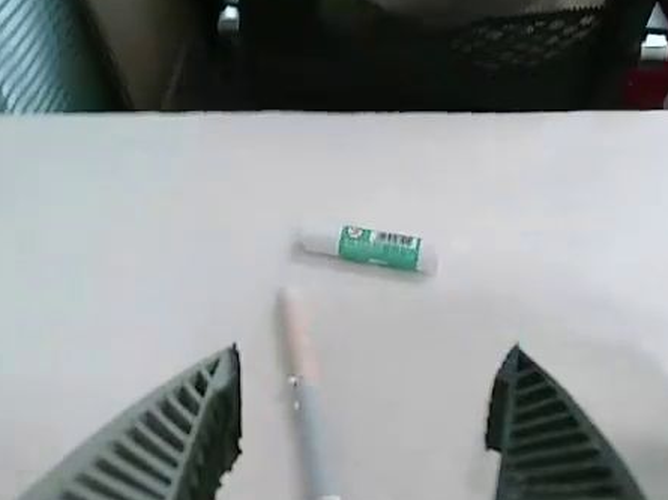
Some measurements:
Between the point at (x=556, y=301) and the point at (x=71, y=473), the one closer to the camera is the point at (x=71, y=473).
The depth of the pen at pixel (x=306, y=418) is thirty-two centimetres.
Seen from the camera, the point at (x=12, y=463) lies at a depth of thirty-one centimetres.
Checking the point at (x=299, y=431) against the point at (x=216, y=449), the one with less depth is the point at (x=216, y=449).
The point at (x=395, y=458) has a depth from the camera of thirty-one centimetres.
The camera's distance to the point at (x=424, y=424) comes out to thirty-two centimetres.
